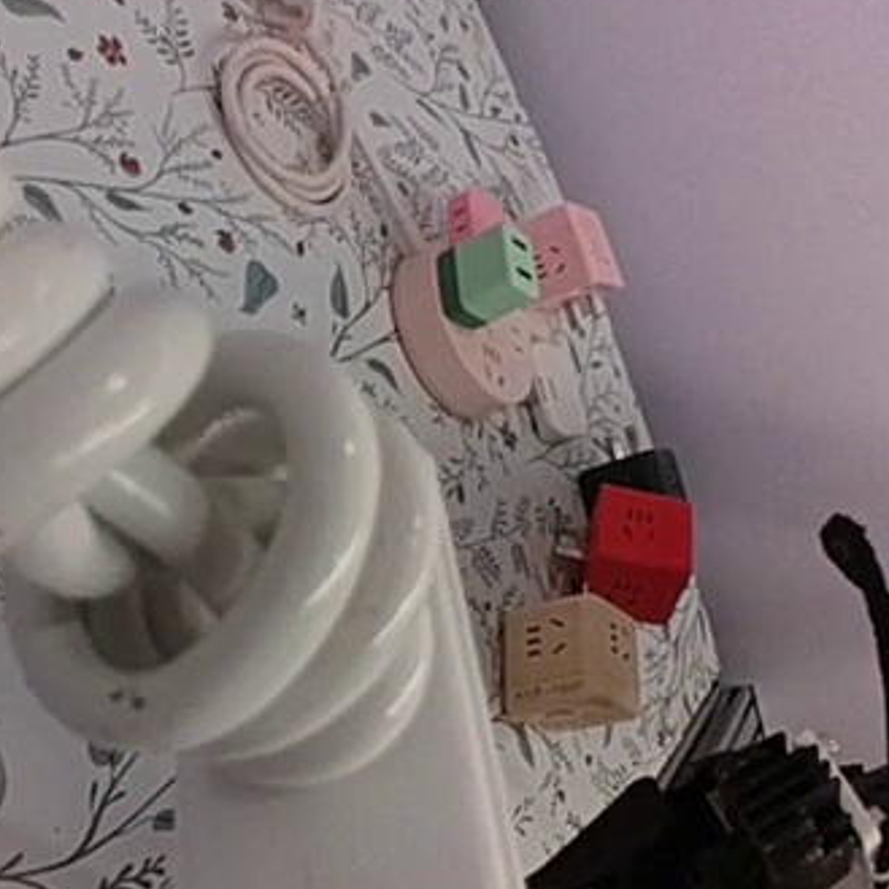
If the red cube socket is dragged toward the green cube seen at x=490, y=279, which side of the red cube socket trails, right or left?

Right

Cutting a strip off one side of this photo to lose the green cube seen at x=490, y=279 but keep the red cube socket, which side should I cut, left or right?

Left

